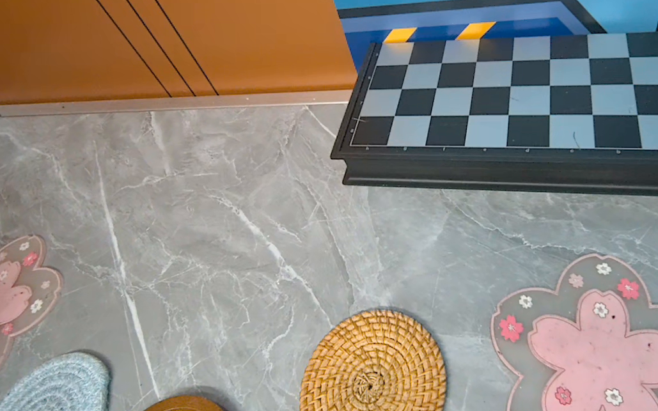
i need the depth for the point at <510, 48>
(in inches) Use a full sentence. In this image, the depth of the point at <510, 48> is roughly 16.1in.
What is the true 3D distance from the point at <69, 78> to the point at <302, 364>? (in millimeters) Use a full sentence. The point at <302, 364> lies at a distance from the point at <69, 78> of about 548mm.
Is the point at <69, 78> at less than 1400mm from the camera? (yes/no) yes
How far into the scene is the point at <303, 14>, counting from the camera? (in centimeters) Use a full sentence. In camera coordinates, the point at <303, 14> has a depth of 48.7cm.
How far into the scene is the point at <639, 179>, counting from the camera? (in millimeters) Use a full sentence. From the viewpoint of this photo, the point at <639, 179> is 307mm away.
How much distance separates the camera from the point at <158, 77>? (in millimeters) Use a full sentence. Measured from the camera, the point at <158, 77> is 634mm away.
